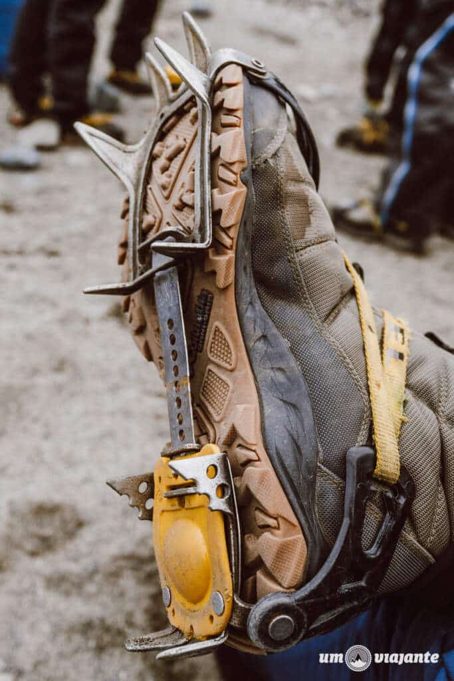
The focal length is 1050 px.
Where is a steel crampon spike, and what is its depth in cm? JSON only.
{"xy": [113, 153], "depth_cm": 57.5}
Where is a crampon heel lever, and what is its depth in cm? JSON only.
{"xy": [341, 565], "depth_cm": 48.5}
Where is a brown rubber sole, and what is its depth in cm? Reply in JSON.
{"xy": [217, 330], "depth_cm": 51.3}
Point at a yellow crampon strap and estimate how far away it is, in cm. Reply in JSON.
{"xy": [382, 378], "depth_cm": 52.7}
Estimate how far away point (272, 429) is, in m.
0.493
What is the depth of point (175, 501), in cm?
50.9
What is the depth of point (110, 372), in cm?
81.8
